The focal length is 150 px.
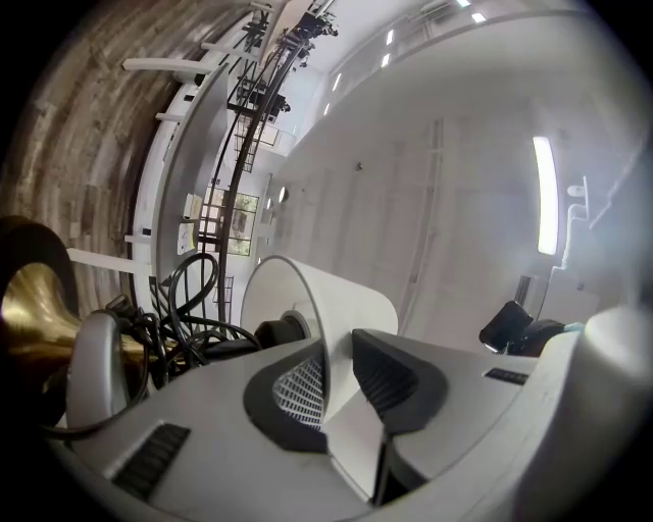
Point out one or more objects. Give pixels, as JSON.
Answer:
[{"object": "white shade", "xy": [321, 302]}]

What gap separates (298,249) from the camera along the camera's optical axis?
6219 mm

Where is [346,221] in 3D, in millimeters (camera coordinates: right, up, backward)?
(450, 1002, -3924)

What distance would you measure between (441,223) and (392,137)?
7.360 feet

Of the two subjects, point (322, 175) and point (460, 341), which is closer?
point (460, 341)

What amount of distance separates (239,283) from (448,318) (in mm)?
9331

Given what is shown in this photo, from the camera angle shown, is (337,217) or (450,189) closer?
(450,189)

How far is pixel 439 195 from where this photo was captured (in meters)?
1.921

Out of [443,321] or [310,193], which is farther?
[310,193]

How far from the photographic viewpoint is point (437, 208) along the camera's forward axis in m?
1.953

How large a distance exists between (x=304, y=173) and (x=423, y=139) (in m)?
4.457

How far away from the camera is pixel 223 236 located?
132.3cm

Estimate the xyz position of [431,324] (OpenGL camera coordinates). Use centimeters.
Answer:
(148.8, -94.7, -191.2)

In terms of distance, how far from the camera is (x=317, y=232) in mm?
5106

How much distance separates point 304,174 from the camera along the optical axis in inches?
216.95

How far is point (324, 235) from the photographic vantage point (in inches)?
186.79

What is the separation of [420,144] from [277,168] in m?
6.880

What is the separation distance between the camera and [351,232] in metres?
3.745
